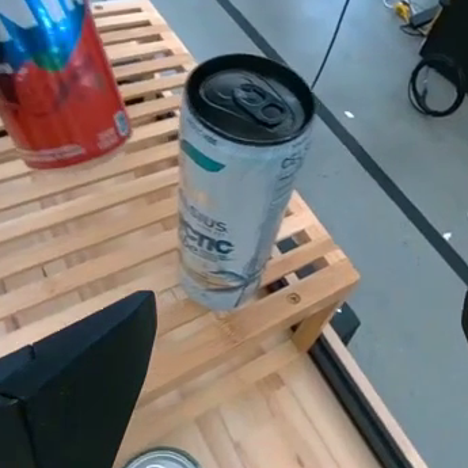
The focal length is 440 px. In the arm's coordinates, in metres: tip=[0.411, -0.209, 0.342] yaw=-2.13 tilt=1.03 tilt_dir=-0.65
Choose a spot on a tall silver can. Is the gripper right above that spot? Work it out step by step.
Tall silver can: pixel (238, 187)
Where the gripper would land: (240, 454)
Error right in the picture: about -0.019 m
Error up in the picture: about 0.075 m
Picture right, in the arm's axes = (cos(yaw), sin(yaw)) = (cos(-2.13), sin(-2.13)) = (-0.531, -0.848)
Picture up, in the arm's axes = (-sin(yaw), cos(yaw)) = (0.848, -0.531)
Move = error right * picture right + error up * picture up = -0.019 * (-0.531, -0.848) + 0.075 * (0.848, -0.531) = (0.074, -0.024) m
Target = tip + move = (0.411, -0.209) + (0.074, -0.024) = (0.485, -0.233) m
Distance to move = sqrt(0.074^2 + (-0.024)^2) = 0.078 m
Lined up (within 0.02 m)? 0.078 >= 0.02, so no
